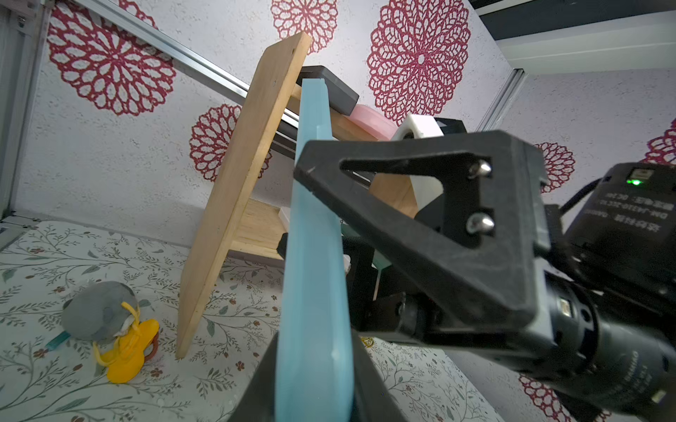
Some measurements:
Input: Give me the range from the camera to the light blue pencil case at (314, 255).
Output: 7.9 centimetres
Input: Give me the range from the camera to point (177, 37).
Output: 50.3 centimetres
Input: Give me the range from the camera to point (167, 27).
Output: 49.2 centimetres
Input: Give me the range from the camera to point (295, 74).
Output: 28.7 centimetres
